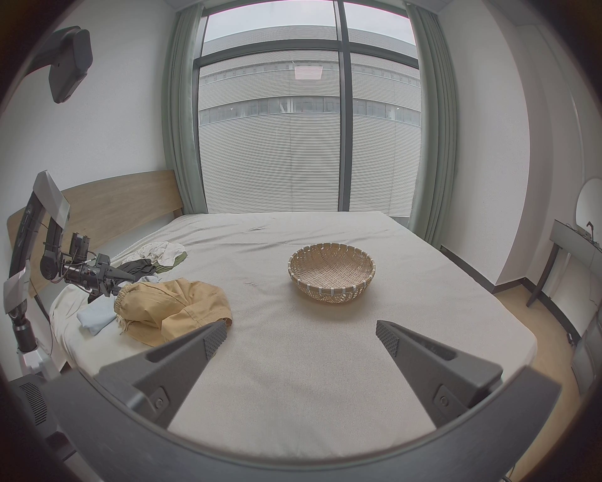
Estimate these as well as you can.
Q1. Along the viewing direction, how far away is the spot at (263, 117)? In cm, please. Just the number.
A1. 121.2

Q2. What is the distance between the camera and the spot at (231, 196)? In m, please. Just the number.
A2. 1.476

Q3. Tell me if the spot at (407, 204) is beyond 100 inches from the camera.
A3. no

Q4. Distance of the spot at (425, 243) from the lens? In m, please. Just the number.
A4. 0.786

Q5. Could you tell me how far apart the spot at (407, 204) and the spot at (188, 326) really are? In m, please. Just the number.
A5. 1.767

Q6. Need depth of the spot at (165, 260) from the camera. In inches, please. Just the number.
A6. 24.5

